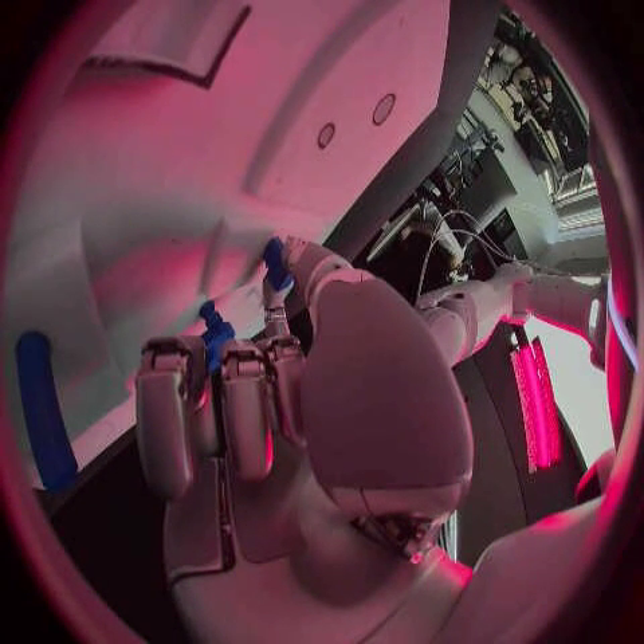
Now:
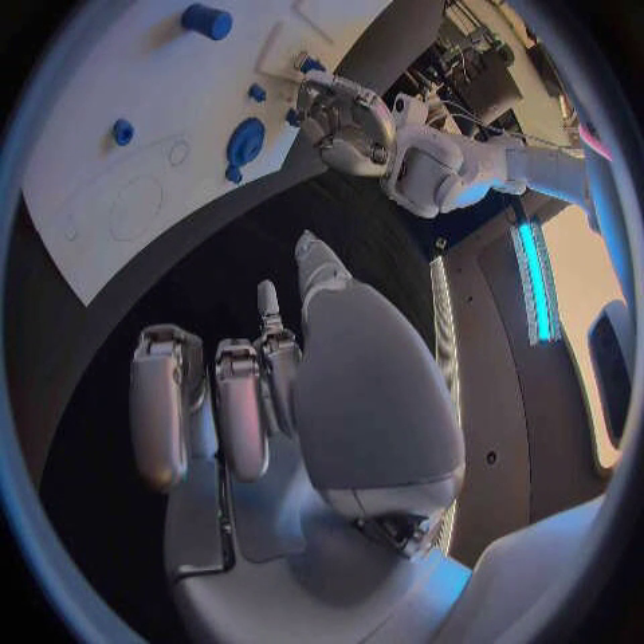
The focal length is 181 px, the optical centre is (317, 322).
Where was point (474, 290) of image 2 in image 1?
[470, 390]
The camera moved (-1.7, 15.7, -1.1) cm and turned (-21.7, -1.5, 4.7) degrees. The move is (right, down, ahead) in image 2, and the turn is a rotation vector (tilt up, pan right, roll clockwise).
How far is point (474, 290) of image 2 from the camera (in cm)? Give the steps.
Match in image 1: (470, 390)
Lens distortion: too large to triangulate
Depth ≈ 163.9 cm
